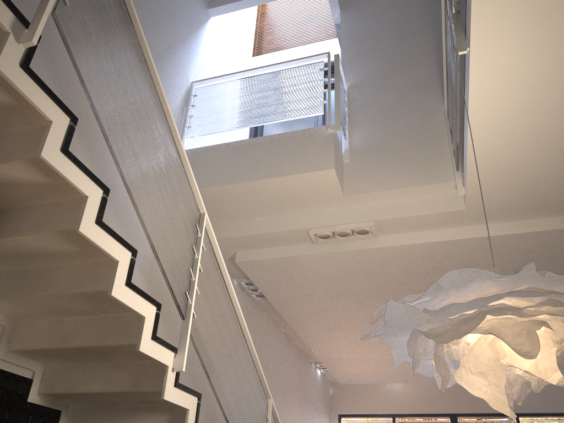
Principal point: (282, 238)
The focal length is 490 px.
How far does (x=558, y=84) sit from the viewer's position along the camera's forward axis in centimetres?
309

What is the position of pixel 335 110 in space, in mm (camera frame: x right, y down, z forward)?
(502, -1196, 4561)

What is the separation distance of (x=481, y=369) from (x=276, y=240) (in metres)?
3.35

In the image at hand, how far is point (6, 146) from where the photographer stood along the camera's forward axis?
2060 millimetres

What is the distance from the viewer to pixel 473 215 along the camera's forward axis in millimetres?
4463

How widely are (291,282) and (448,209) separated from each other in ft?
6.58

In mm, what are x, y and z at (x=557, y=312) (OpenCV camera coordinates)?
(984, 265, 1744)

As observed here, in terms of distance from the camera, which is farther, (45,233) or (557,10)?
(557,10)

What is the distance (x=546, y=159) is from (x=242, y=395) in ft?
9.42

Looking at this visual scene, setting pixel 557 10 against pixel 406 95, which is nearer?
pixel 557 10

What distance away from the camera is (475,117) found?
133 inches

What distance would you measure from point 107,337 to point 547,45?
9.70ft

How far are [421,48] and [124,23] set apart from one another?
147 inches

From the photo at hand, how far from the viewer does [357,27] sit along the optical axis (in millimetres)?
5715

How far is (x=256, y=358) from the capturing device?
3679mm

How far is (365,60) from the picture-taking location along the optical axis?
5.41m

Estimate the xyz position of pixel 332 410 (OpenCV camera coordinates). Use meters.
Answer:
(1.05, 3.57, 10.15)

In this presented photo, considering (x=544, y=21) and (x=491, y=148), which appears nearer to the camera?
(x=544, y=21)

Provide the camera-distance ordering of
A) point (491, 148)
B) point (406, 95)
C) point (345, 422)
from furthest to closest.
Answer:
point (345, 422)
point (406, 95)
point (491, 148)

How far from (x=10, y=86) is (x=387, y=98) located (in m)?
3.92

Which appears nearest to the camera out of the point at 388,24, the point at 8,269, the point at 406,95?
the point at 8,269

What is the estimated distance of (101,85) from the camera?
2205 mm

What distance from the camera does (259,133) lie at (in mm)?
6729
